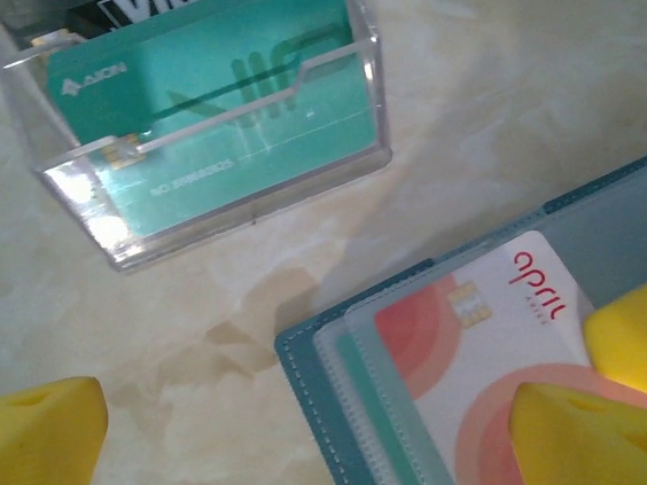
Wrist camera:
Where in the image can you see the red-and-white credit card? Write 'NOT_FOUND' for anything that's not in the picture. x=483, y=339
What's the range from the camera to the teal card near x=232, y=63? Roughly is fine. Write 'NOT_FOUND' for anything that's not in the picture. 5 inches
